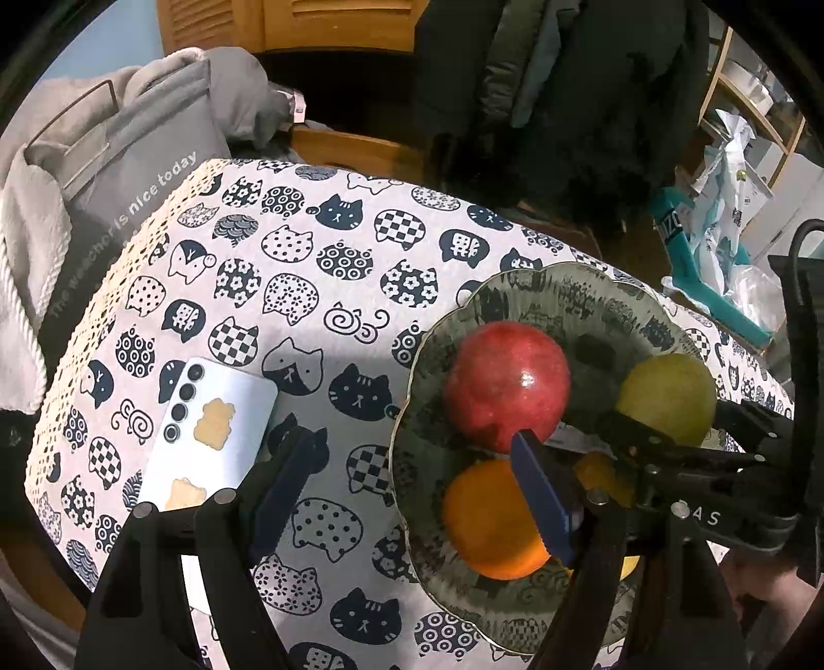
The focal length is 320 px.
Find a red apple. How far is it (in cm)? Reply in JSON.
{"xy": [508, 384], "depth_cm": 13.5}
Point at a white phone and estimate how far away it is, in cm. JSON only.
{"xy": [211, 428], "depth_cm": 16.3}
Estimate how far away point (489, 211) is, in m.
0.250
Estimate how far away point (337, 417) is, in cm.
19.0
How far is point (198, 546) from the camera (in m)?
0.050
